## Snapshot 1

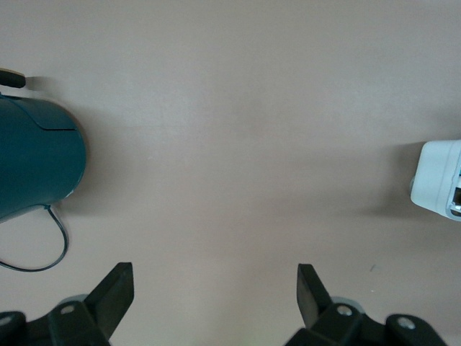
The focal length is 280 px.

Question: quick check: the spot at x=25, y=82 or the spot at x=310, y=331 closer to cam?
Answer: spot at x=310, y=331

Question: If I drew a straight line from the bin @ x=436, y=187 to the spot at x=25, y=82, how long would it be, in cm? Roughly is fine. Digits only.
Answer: 87

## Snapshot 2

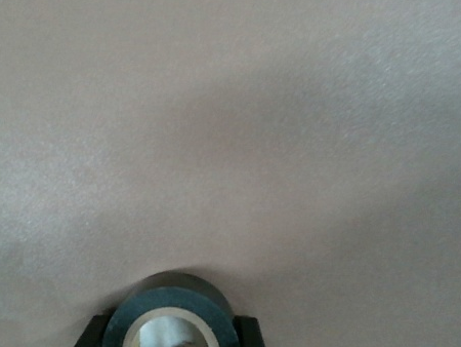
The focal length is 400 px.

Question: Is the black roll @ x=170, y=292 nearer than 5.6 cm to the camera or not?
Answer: No

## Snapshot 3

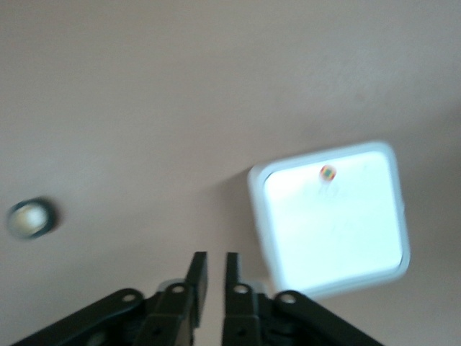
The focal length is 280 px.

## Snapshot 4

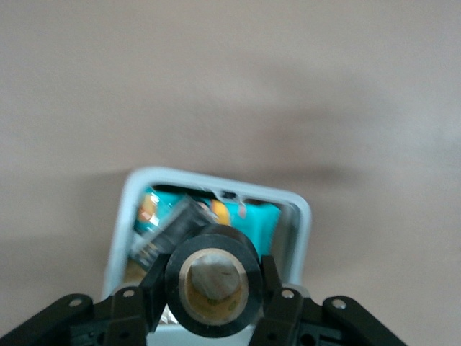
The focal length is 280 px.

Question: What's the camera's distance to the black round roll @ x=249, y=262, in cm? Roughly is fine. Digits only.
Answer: 14

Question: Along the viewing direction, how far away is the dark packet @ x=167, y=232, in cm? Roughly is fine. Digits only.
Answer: 19

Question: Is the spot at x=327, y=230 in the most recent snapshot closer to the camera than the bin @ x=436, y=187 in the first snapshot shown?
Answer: Yes

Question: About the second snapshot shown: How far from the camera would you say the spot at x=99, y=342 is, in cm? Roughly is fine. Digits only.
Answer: 13

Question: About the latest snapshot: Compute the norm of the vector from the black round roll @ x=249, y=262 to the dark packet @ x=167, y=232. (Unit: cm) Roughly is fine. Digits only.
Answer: 8

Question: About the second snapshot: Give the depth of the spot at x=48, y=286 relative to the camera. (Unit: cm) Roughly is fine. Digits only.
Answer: 15

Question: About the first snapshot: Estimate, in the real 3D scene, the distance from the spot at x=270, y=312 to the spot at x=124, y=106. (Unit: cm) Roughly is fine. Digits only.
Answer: 58

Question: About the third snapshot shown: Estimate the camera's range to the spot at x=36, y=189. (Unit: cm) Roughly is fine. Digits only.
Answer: 38

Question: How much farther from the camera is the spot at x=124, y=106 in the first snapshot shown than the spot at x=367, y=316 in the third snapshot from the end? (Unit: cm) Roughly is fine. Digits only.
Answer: 45

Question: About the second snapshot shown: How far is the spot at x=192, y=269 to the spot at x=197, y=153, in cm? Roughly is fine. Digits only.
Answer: 4

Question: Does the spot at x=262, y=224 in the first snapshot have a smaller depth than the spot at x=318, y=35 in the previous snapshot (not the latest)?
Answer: No

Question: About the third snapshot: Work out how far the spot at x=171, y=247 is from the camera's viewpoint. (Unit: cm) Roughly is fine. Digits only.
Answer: 40

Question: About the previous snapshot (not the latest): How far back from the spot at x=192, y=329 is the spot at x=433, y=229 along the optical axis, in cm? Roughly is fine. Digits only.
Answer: 30

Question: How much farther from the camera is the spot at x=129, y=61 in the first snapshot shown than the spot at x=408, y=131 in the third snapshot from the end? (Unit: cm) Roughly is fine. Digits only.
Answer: 43

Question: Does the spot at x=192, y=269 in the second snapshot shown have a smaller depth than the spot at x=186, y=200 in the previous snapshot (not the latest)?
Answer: Yes

